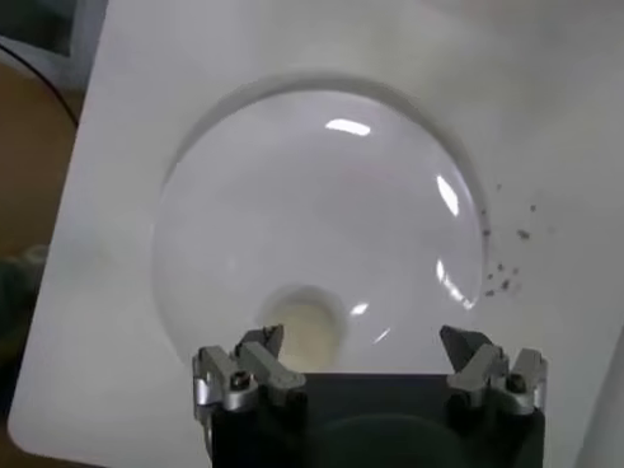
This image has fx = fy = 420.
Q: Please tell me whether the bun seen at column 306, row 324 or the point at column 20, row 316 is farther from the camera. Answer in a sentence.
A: Of the bun seen at column 306, row 324 and the point at column 20, row 316, the more distant from the viewpoint is the point at column 20, row 316.
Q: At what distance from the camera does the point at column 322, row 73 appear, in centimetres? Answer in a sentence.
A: The point at column 322, row 73 has a depth from the camera of 39.5 cm.
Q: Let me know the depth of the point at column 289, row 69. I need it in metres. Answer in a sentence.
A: The estimated depth of the point at column 289, row 69 from the camera is 0.394 m.
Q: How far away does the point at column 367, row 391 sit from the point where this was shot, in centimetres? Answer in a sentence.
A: From the viewpoint of this photo, the point at column 367, row 391 is 15.6 cm away.
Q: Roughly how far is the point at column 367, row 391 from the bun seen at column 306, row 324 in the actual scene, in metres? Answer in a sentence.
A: The point at column 367, row 391 and the bun seen at column 306, row 324 sit about 0.267 m from each other.
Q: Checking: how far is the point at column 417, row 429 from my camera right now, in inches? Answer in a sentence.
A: The camera is separated from the point at column 417, row 429 by 5.2 in.
